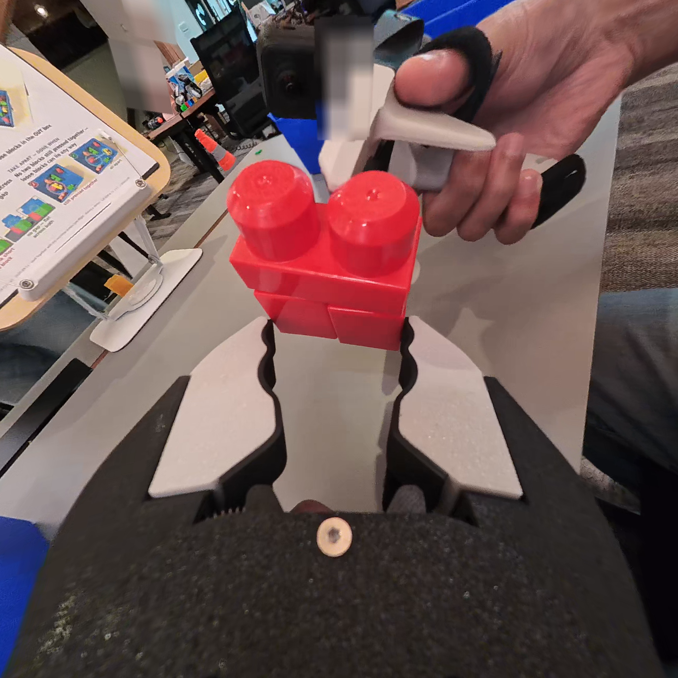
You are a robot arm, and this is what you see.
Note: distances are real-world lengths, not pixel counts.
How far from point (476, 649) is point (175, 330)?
They're about 438 mm apart.
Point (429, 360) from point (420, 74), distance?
Around 106 mm.
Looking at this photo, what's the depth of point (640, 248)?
It's roughly 903 mm from the lens.
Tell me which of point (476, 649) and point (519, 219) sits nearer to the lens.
The closer one is point (476, 649).
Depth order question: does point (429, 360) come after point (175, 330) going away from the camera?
No
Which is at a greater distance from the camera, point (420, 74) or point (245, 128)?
Point (245, 128) sits farther back.
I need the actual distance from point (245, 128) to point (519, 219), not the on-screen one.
Just about 3052 mm.
